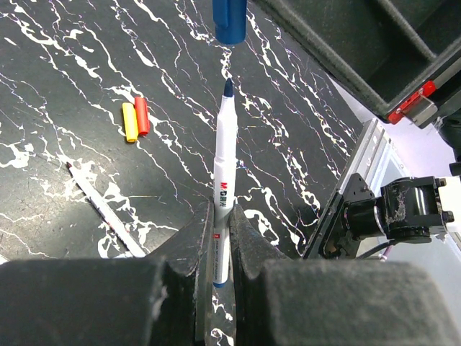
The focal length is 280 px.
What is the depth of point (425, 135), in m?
0.611
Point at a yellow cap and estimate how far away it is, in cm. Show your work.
Position in the image: (130, 120)
Opposite edges: (128, 103), (133, 142)
Apparent size = √((133 - 128)² + (142 - 103)²) = 39 px
Real size ≈ 4.4 cm
Distance = focal length × real size / apparent size = 280 × 4.4 / 39 = 31.6 cm
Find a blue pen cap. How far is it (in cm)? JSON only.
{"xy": [229, 12], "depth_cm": 8.9}
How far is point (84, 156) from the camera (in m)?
0.276
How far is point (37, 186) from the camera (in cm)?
24.6
